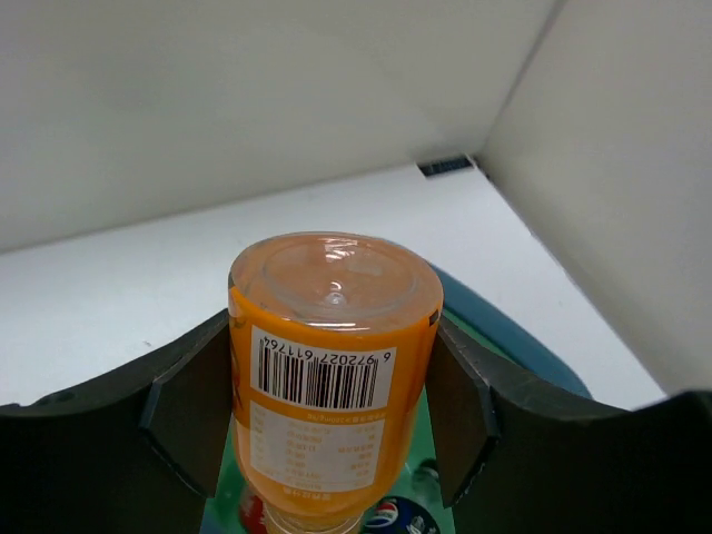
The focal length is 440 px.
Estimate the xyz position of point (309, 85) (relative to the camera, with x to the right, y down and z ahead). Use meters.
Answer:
(-0.045, -0.222, 0.520)

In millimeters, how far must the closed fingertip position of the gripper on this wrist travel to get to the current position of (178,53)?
389

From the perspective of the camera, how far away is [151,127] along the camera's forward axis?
0.47 m

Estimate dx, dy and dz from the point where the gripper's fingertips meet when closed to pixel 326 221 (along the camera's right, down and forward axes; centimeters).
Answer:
(-2.5, -8.7, 47.9)

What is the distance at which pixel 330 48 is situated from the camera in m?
0.49

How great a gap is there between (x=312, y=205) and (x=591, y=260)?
45.2 cm

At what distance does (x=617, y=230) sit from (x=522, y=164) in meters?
0.20

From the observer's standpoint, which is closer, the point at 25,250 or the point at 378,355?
the point at 378,355

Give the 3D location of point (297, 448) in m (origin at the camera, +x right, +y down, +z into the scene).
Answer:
(-0.013, 0.046, 0.114)

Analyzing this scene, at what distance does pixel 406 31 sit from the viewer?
20.53 inches

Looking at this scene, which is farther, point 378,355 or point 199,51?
point 199,51

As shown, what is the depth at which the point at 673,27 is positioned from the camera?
49.4cm

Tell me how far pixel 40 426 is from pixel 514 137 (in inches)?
31.87

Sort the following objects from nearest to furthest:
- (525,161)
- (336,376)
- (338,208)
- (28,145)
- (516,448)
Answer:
(516,448)
(336,376)
(28,145)
(338,208)
(525,161)

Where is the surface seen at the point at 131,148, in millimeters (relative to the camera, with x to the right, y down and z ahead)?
(-240, -136, 482)

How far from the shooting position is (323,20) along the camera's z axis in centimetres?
46.0

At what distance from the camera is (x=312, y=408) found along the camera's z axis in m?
0.11

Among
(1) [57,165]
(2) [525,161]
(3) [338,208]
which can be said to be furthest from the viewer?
(2) [525,161]

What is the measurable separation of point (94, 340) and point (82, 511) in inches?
18.39

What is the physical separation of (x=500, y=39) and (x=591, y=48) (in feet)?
0.40

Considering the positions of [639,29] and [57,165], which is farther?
[639,29]

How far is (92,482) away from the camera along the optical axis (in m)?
0.06

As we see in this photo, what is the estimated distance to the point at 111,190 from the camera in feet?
1.70

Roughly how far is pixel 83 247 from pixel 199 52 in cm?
27.1

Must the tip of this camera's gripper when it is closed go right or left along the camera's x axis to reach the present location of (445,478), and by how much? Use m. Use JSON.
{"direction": "right", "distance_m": 0.031}

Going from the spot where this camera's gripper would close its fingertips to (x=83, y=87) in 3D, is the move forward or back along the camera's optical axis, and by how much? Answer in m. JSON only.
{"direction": "forward", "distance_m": 0.258}

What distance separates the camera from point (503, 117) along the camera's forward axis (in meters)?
0.76
